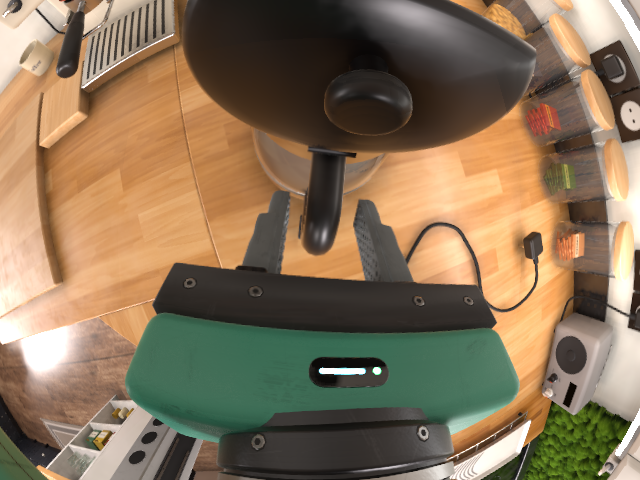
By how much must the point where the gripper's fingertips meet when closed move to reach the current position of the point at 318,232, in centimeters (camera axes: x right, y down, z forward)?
(-0.3, 1.6, -1.0)

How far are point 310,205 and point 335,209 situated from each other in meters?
0.015

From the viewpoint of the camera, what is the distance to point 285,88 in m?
0.077

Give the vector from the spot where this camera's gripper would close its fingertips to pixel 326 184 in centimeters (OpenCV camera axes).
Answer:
(0.2, -1.2, -1.8)

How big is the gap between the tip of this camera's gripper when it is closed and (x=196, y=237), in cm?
22.9

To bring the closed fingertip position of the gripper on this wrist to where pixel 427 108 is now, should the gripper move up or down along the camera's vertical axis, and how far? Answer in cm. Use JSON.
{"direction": "up", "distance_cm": 2.7}

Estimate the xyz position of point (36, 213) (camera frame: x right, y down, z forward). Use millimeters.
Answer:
(-520, -49, 260)

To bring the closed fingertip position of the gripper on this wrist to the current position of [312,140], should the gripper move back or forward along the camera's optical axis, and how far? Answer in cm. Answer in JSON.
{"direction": "back", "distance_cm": 4.3}

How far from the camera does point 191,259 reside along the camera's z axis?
320 mm

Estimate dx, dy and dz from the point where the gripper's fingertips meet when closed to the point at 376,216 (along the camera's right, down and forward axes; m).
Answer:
(0.030, 0.007, -0.020)

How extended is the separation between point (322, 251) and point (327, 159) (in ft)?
0.195

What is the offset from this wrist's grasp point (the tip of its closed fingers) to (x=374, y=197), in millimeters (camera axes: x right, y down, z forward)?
(71, -37, 173)

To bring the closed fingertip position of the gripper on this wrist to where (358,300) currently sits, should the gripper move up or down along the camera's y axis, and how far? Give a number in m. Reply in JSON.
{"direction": "down", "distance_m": 0.038}

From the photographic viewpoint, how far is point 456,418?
0.157 ft

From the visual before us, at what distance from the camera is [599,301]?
1.003 ft

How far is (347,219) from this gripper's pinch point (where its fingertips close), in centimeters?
17.5

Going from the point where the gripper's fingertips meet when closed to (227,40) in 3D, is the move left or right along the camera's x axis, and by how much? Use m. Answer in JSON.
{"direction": "left", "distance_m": 0.028}

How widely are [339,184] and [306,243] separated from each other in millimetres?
44

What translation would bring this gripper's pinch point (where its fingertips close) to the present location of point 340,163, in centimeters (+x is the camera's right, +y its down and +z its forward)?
(1.0, -2.5, -1.5)

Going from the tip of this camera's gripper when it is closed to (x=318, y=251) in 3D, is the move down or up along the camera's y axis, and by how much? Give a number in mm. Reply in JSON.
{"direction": "down", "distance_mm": 28}
